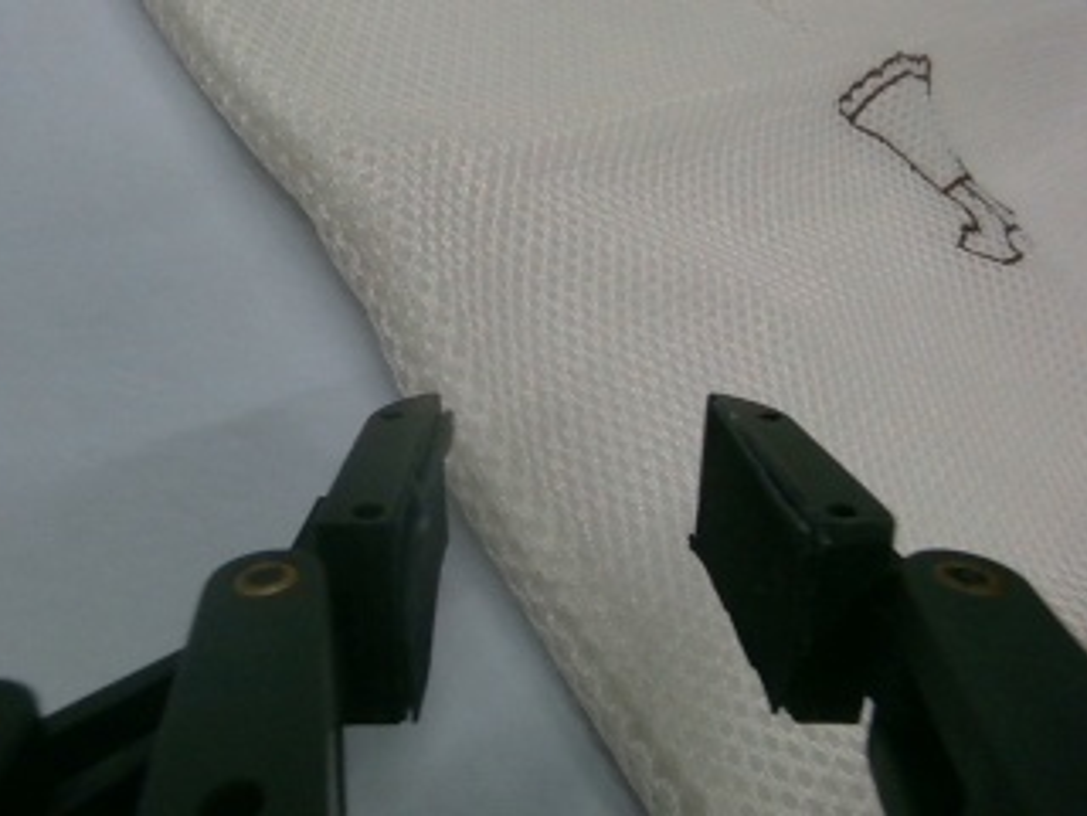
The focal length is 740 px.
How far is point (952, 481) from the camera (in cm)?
17.6
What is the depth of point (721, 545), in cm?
9.1
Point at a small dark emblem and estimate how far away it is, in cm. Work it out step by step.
Position in the image: (932, 154)
Edge pixels: (869, 69), (1016, 234)
Apparent size = √((1016 − 869)² + (234 − 69)²) = 221 px
Actual size ≈ 7.0 cm
Distance = focal length × actual size ÷ apparent size = 740 × 7.0 ÷ 221 = 23.4 cm
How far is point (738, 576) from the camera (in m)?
0.085
